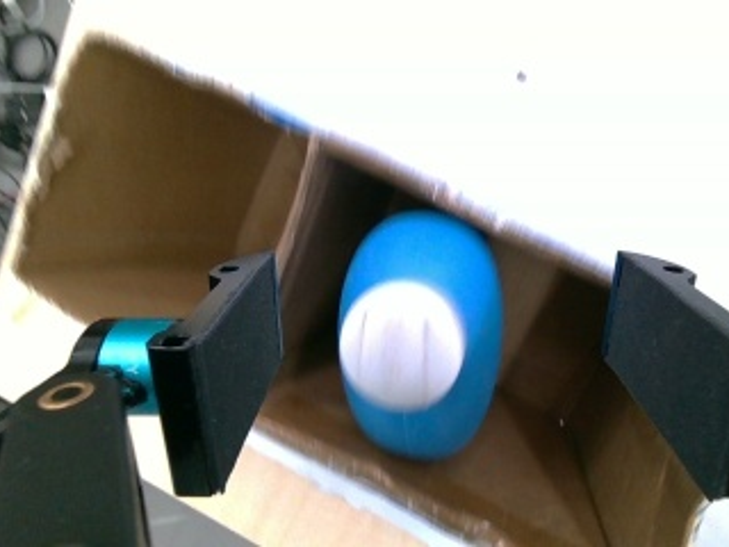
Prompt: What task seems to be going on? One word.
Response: Grasping

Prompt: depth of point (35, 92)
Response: ~122.7 centimetres

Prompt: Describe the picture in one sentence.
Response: Black gripper fingers are open above a divided cardboard box with a blue, white-capped bottle standing in one compartment.

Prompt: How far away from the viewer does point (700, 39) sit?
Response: ~26.4 centimetres

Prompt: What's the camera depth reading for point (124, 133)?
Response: ~21.9 centimetres

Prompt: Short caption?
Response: Gripper over a blue bottle in a box

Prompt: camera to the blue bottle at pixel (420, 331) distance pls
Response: ~12.6 centimetres

